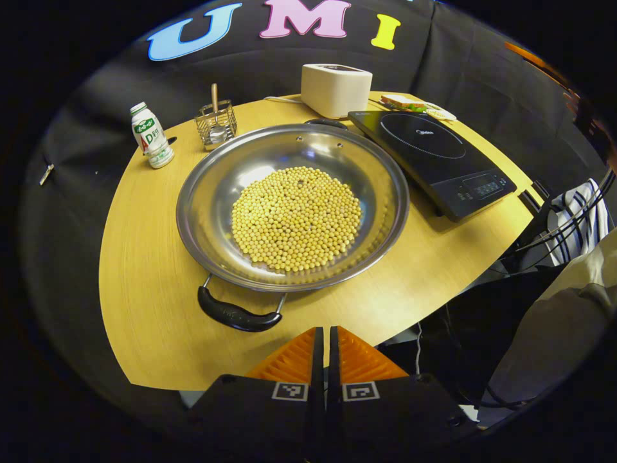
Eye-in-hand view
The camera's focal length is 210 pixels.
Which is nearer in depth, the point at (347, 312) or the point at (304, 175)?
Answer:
the point at (347, 312)
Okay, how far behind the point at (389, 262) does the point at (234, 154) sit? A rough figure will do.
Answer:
4 cm
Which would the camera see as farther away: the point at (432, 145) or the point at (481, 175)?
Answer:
the point at (432, 145)
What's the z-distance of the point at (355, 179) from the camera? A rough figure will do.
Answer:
29 cm
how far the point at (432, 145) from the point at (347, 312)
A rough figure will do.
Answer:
38 cm
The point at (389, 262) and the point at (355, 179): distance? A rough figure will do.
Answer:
14 cm
